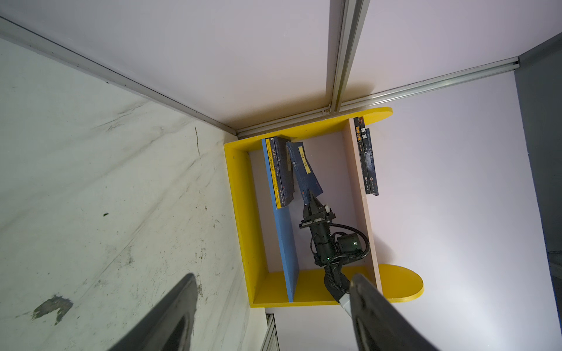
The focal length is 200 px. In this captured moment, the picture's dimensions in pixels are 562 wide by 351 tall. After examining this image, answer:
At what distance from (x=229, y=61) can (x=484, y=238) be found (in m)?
0.927

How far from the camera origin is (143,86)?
396 millimetres

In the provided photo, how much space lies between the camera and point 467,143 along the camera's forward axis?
665 millimetres

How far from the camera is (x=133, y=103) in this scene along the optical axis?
346 millimetres

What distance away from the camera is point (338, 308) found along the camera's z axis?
774 mm

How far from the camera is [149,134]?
1.211ft

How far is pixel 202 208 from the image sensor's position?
0.492 m

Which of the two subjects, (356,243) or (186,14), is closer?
(186,14)

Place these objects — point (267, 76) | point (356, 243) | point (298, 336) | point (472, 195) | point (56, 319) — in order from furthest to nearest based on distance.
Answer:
point (298, 336)
point (472, 195)
point (356, 243)
point (267, 76)
point (56, 319)

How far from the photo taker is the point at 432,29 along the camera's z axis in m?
0.387

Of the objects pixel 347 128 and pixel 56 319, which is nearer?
pixel 56 319

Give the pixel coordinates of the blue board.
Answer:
[288, 242]

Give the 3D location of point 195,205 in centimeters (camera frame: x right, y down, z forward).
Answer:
(-19.0, 7.1, 46.8)

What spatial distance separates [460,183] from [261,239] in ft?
2.432

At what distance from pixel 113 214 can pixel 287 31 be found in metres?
0.375

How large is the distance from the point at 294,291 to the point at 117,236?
55.3cm

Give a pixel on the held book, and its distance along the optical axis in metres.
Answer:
[304, 170], 0.646 metres

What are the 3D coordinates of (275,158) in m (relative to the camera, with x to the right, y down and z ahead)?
(-0.003, -0.043, 0.623)

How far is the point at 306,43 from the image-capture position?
36.7 cm
